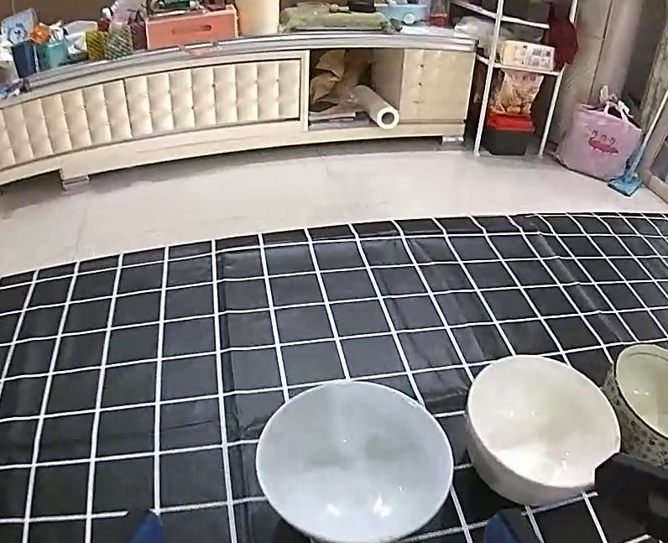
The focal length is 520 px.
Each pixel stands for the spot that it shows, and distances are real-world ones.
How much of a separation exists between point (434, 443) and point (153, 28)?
4.594ft

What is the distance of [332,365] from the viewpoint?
397mm

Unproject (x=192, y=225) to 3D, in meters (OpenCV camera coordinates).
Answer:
(-0.370, -0.130, 1.326)

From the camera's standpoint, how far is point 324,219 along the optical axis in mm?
1363

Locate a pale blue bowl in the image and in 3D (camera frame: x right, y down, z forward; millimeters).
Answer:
(353, 463), at (13, 120, 308)

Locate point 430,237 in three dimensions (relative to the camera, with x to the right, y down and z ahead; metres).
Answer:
(0.103, -0.038, 0.548)

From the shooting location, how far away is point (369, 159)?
1674 mm

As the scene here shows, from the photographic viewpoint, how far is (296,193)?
4.825 ft

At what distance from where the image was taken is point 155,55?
132.7cm

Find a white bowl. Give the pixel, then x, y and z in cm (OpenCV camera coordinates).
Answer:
[540, 430], at (15.1, 10.9, 33.8)

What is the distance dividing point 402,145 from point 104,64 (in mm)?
1015

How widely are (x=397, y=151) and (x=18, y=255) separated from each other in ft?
4.031

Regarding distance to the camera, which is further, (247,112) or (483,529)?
(247,112)

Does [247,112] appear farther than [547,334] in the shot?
Yes

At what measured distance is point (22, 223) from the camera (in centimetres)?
135.2

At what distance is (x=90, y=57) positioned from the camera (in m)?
1.305

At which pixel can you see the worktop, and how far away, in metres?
(398, 283), 0.484 metres

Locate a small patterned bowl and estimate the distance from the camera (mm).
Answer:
[662, 413], 357 mm

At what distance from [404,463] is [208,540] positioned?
132 millimetres

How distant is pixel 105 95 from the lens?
1355 millimetres

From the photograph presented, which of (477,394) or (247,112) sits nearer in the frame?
(477,394)
